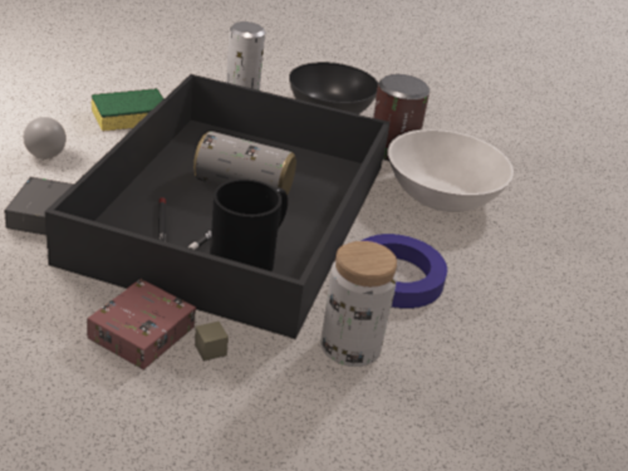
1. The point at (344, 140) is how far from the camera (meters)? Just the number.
1.29
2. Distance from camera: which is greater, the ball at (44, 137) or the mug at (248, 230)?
ball
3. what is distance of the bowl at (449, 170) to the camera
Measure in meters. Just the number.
1.29
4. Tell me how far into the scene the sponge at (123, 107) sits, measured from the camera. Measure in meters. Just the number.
1.30
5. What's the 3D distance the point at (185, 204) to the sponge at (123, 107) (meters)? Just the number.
0.23
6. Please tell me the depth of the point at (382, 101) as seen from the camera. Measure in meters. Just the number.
1.27
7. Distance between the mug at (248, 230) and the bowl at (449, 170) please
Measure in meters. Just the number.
0.40
